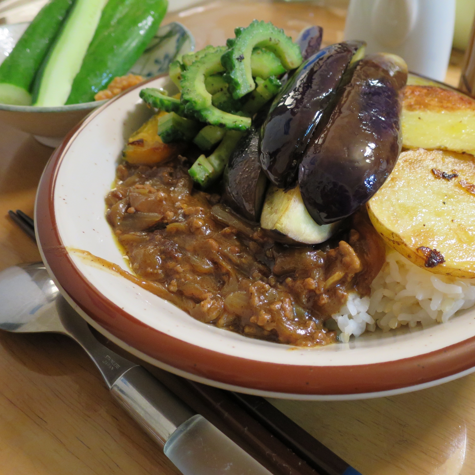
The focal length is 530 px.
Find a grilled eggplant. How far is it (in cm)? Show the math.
Location: (354, 139)
Endpoints: (320, 224), (391, 54)
Span in the image = √((391 - 320)² + (224 - 54)²) = 184 px
Actual span ≈ 7.6 cm
Distance = focal length × actual span / span in the image = 530 × 7.6 / 184 = 21.9 cm
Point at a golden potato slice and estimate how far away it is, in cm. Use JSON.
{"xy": [465, 217], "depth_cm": 22.4}
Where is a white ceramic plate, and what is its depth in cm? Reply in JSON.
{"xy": [267, 359], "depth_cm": 18.0}
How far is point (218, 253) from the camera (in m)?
0.23
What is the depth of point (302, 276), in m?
0.22
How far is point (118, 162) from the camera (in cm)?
28.0
